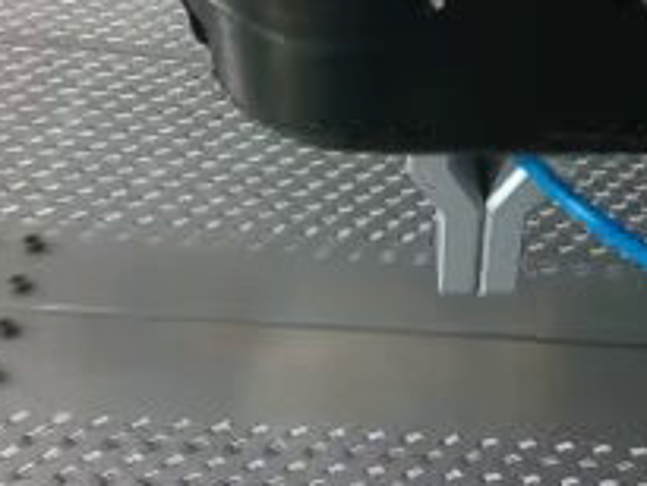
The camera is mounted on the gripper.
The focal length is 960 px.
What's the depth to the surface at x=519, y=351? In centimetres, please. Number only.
53.8

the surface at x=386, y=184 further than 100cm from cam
No.

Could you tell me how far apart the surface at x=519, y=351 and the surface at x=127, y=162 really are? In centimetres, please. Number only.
27.5

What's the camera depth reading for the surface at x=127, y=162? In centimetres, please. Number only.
62.5

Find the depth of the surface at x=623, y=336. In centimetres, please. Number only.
54.8

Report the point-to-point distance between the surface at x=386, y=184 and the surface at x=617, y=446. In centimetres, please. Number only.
22.2

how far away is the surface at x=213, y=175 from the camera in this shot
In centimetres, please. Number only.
62.0

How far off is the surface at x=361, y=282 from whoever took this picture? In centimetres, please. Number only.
56.7

